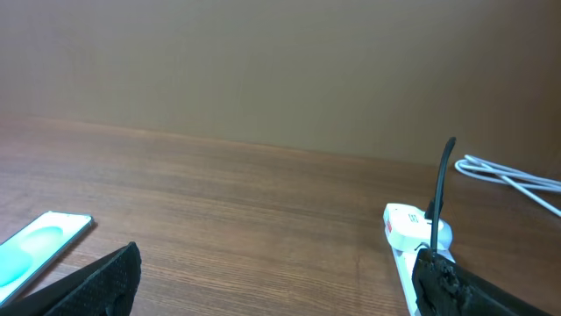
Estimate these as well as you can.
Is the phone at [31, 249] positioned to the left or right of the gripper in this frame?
Left
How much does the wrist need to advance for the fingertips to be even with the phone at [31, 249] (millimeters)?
168mm
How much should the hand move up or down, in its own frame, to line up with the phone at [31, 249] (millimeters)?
Down: 153mm
